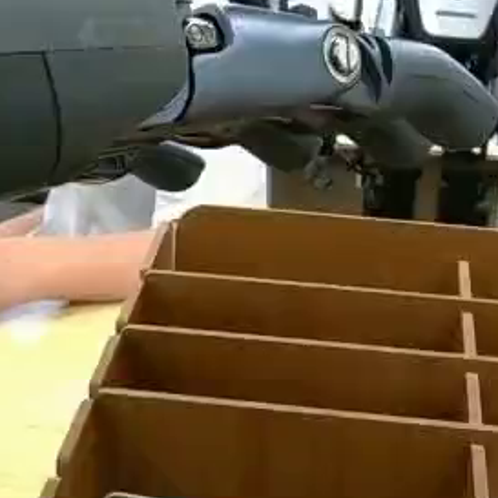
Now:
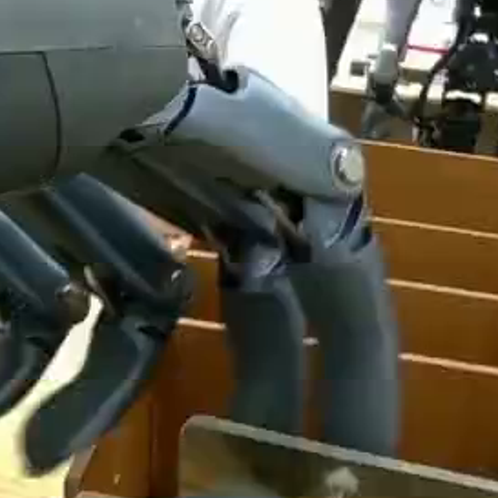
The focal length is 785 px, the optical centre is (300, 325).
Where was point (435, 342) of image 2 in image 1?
[363, 396]
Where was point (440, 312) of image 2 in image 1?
[365, 369]
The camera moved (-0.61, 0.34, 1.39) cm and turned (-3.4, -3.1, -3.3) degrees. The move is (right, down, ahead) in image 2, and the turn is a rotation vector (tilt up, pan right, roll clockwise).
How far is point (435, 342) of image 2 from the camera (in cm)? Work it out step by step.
In image 1: (363, 396)
Lens distortion: small
Corrected for the turn = (363, 396) rotated by (3.4, 3.1, 3.3) degrees = (403, 354)
Parallax in x = 403 - 435 = -32 px
Pixels from centre = 403 - 300 = 103 px
Depth = (focal length * move right - pixels from centre * move ahead) / parallax = (785 * (-0.61) - 103 * 1.39) / (-32) = (-478.85 - 143.17) / (-32) = -622.02 / (-32) = 19.4 cm
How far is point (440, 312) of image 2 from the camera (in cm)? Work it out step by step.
In image 1: (365, 369)
Lens distortion: small
Corrected for the turn = (365, 369) rotated by (3.4, 3.1, 3.3) degrees = (407, 327)
Parallax in x = 407 - 440 = -33 px
Pixels from centre = 407 - 300 = 107 px
Depth = (focal length * move right - pixels from centre * move ahead) / parallax = (785 * (-0.61) - 107 * 1.39) / (-33) = (-478.85 - 148.73) / (-33) = -627.58 / (-33) = 19.0 cm
